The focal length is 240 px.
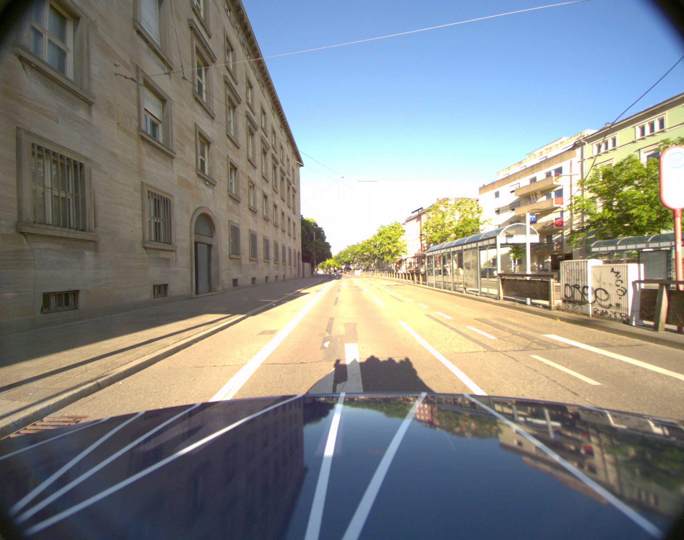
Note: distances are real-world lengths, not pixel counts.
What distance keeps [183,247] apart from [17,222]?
5.68m

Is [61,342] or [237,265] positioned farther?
[237,265]

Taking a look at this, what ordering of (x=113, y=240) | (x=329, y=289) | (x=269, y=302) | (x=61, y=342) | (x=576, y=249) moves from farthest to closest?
(x=576, y=249)
(x=329, y=289)
(x=269, y=302)
(x=113, y=240)
(x=61, y=342)

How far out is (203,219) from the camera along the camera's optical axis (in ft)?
43.1

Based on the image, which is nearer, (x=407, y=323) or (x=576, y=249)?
(x=407, y=323)

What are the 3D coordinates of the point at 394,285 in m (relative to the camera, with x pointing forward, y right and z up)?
(21.51, 4.54, -1.18)

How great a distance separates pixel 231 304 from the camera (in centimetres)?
1121

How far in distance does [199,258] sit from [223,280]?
2.37 metres

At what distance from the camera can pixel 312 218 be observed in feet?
202

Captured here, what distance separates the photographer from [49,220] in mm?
6232

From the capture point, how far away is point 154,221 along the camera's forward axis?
9.39 m

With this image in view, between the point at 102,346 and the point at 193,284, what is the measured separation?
23.3ft

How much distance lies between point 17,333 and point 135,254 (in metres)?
3.77

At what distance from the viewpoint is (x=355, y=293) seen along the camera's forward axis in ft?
54.8

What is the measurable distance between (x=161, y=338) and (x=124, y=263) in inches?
166

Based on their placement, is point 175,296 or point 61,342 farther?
point 175,296

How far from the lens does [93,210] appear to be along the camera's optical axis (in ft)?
23.5

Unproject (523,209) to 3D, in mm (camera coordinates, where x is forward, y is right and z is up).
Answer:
(33689, 25249, 8844)

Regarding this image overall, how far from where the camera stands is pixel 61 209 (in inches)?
262

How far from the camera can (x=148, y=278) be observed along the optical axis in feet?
29.9

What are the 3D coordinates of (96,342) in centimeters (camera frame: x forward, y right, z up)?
(546, -561, -158)

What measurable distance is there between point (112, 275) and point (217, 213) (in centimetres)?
733

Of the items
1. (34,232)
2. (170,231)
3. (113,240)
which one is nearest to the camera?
(34,232)
